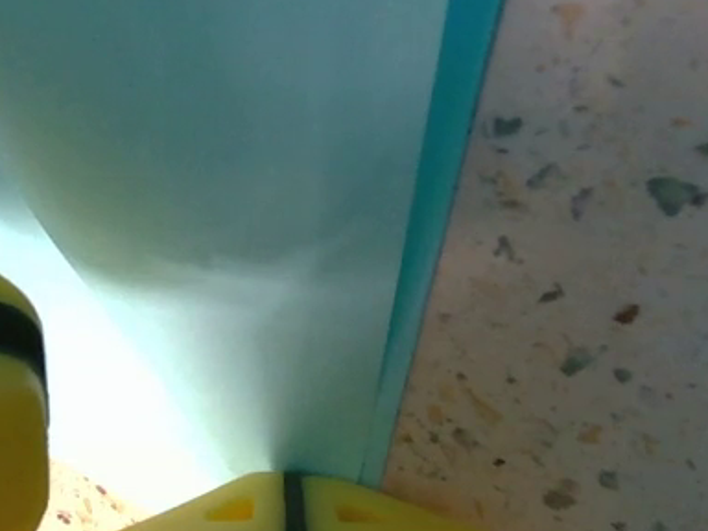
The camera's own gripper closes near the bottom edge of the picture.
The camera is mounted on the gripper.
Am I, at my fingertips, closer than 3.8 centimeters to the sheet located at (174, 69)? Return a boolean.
false
